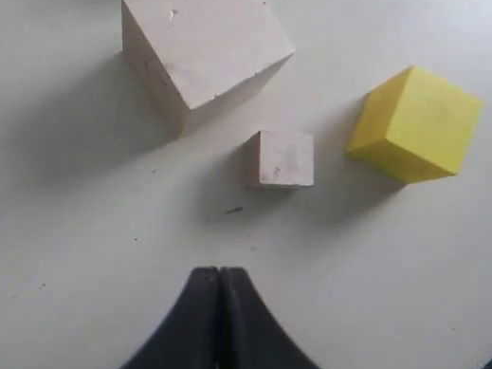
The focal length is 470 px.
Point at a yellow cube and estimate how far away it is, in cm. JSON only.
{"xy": [416, 123], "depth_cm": 33.4}
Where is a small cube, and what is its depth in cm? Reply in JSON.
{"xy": [280, 156], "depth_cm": 33.2}
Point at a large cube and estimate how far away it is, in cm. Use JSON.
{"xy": [206, 42], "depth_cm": 28.9}
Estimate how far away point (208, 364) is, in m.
0.08
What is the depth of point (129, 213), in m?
0.34
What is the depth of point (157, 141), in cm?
35.6
